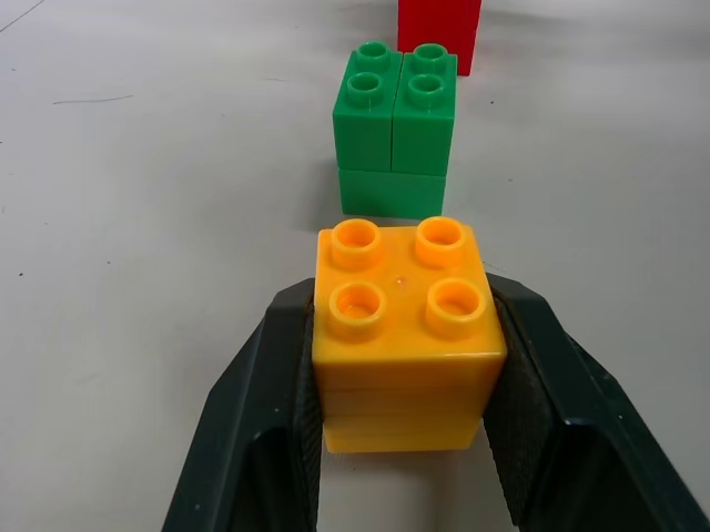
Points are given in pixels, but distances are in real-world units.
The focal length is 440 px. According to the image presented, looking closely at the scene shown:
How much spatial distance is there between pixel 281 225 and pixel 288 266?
16 mm

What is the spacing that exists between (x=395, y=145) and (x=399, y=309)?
0.174ft

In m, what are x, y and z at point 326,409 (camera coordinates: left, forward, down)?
(0.005, 0.078, 0.025)

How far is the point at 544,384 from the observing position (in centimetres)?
6.0

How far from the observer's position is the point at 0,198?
5.36 inches

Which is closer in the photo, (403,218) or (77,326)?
(77,326)

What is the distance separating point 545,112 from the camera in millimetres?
151

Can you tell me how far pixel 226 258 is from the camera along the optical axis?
118mm

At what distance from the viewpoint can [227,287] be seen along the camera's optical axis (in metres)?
0.11

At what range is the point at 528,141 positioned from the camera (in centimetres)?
14.2

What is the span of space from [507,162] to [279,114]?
0.08 m

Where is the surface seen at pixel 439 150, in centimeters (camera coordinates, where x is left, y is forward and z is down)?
(-2.1, 11.0, -2.9)

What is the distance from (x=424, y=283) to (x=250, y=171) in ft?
0.28

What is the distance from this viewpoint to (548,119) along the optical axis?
14.9cm

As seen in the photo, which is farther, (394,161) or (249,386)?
(394,161)

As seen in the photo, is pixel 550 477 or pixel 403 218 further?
pixel 403 218

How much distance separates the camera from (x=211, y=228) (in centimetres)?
12.5
